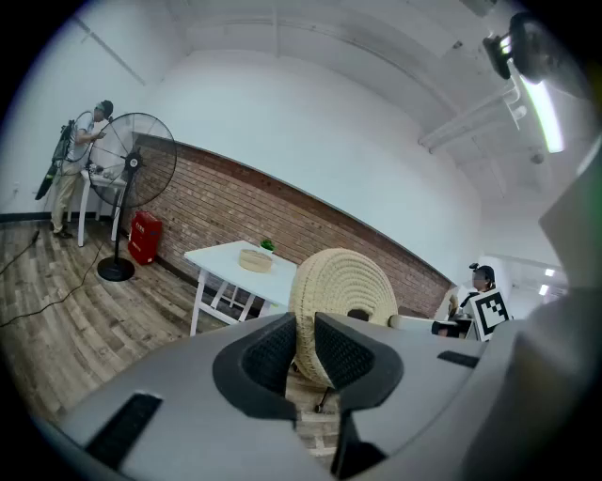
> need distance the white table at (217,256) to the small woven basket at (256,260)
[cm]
23.7 centimeters
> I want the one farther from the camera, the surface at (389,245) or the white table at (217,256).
The surface at (389,245)
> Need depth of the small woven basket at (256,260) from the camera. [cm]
79.9 centimeters
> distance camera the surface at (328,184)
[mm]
1271 millimeters
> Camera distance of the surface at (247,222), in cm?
137.0 centimeters
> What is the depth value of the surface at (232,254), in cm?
91.1 centimeters
